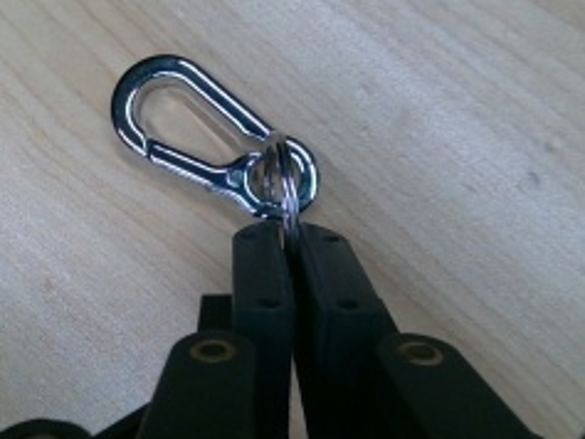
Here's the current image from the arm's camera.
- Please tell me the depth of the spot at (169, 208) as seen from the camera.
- 11.6 centimetres.
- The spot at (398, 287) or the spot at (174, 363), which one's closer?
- The spot at (174, 363).
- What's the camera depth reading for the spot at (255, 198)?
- 10.3 centimetres.
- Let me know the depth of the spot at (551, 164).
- 12.2 centimetres.
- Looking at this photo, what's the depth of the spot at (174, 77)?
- 11.8 centimetres.
